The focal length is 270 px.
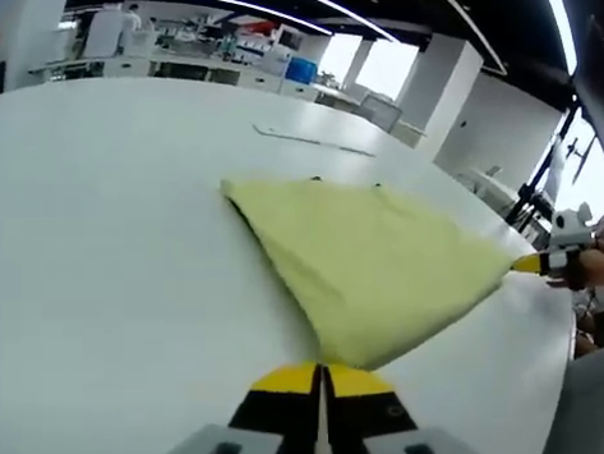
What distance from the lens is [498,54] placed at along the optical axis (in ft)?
9.627

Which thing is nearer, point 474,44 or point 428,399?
point 428,399

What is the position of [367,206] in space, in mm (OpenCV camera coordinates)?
(79, -26, 322)

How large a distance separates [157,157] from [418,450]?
1.080 ft

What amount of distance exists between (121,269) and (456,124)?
5.810 m

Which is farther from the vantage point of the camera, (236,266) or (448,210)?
(448,210)

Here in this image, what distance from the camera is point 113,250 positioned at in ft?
0.494

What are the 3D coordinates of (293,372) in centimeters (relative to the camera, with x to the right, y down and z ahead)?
(-0.4, 6.1, 10.1)

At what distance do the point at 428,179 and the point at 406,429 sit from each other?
2.205 ft

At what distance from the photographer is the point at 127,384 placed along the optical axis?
0.295 feet

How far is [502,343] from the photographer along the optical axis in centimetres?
19.6

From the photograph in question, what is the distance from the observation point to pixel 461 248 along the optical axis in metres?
0.333

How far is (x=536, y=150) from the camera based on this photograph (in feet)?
10.628

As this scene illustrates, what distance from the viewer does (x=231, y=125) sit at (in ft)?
1.465

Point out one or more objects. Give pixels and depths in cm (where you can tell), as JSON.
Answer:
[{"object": "white table", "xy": [78, 247]}, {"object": "yellow garment", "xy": [365, 265], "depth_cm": 22.4}]

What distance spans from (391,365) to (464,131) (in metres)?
5.631

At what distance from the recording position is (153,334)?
0.118m

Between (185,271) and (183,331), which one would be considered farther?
(185,271)
